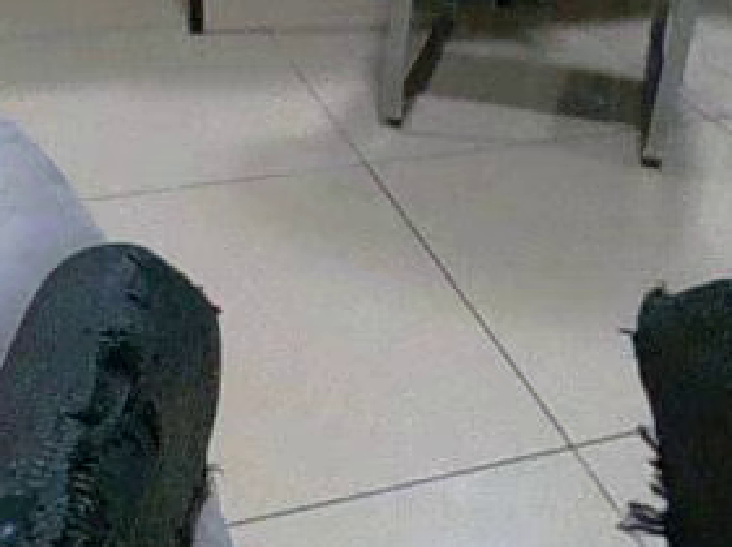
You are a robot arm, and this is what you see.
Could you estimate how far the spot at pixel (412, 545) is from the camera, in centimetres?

About 86.5 centimetres.

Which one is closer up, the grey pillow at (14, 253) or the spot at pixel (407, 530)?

The grey pillow at (14, 253).

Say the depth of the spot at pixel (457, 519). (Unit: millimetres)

About 890 millimetres.

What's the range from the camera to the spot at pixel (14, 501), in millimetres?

About 63 millimetres.

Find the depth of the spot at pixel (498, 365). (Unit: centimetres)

About 104.7 centimetres.

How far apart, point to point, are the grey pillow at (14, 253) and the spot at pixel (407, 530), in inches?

About 18.2 inches.

